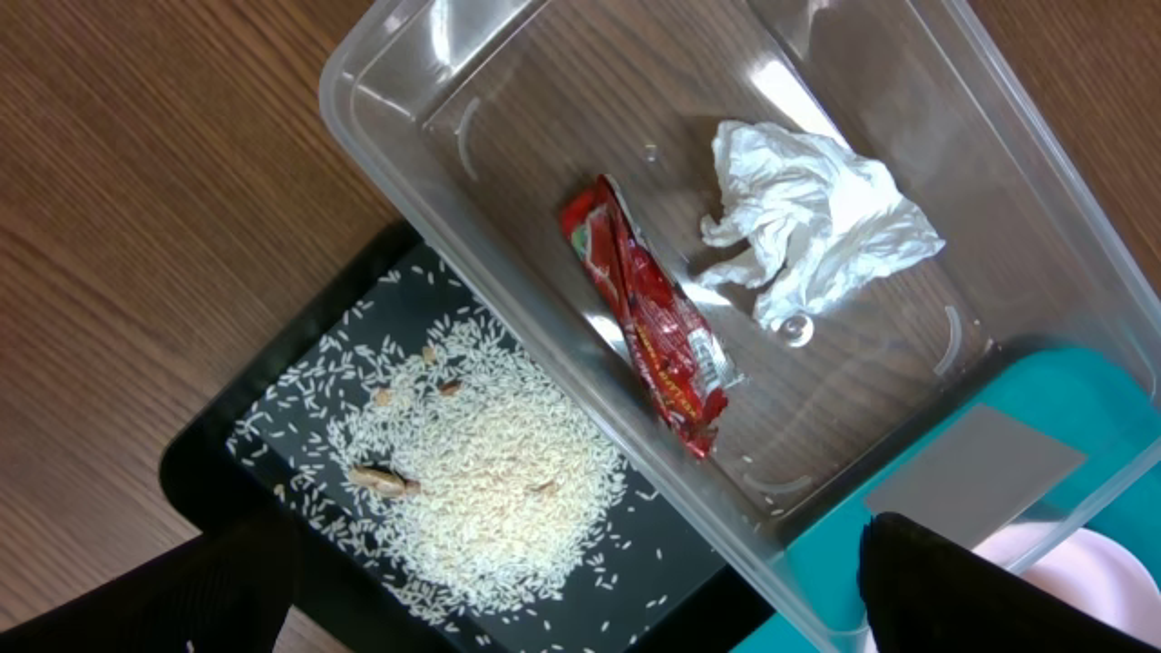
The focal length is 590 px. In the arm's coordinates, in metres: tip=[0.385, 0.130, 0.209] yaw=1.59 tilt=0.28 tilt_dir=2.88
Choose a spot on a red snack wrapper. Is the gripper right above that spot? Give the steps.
Red snack wrapper: pixel (682, 365)
Where the gripper would land: (554, 361)
Gap right in the image ≈ 0.064 m
Gap up in the image ≈ -0.018 m
Image right, in the arm's axes = (cos(yaw), sin(yaw)) = (cos(1.59), sin(1.59)) = (-0.019, 1.000)
Image up, in the arm's axes = (-sin(yaw), cos(yaw)) = (-1.000, -0.019)
Move = gap right × image right + gap up × image up = 0.064 × (-0.019, 1.000) + (-0.018) × (-1.000, -0.019) = (0.017, 0.064) m
New position = tip + move = (0.385, 0.130) + (0.017, 0.064) = (0.402, 0.194) m
Length of the move = √(0.017² + 0.064²) = 0.066 m
Lined up (within 0.02 m)? 0.066 ≥ 0.02, so no
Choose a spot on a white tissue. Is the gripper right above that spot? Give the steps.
White tissue: pixel (828, 224)
Where the gripper would land: (554, 361)
Gap right in the image ≈ 0.116 m
Gap up in the image ≈ 0.049 m
Image right, in the arm's axes = (cos(yaw), sin(yaw)) = (cos(1.59), sin(1.59)) = (-0.019, 1.000)
Image up, in the arm's axes = (-sin(yaw), cos(yaw)) = (-1.000, -0.019)
Move = gap right × image right + gap up × image up = 0.116 × (-0.019, 1.000) + 0.049 × (-1.000, -0.019) = (-0.051, 0.115) m
New position = tip + move = (0.385, 0.130) + (-0.051, 0.115) = (0.334, 0.245) m
Length of the move = √((-0.051)² + 0.115²) = 0.126 m
Lined up (within 0.02 m)? 0.126 ≥ 0.02, so no
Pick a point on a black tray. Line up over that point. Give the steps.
Black tray: pixel (708, 623)
Where the gripper would land: (554, 361)
Gap right in the image ≈ 0.089 m
Gap up in the image ≈ -0.172 m
Image right, in the arm's axes = (cos(yaw), sin(yaw)) = (cos(1.59), sin(1.59)) = (-0.019, 1.000)
Image up, in the arm's axes = (-sin(yaw), cos(yaw)) = (-1.000, -0.019)
Move = gap right × image right + gap up × image up = 0.089 × (-0.019, 1.000) + (-0.172) × (-1.000, -0.019) = (0.170, 0.092) m
New position = tip + move = (0.385, 0.130) + (0.170, 0.092) = (0.555, 0.222) m
Length of the move = √(0.170² + 0.092²) = 0.193 m
Lined up before the move (within 0.02 m)? 0.193 ≥ 0.02, so no
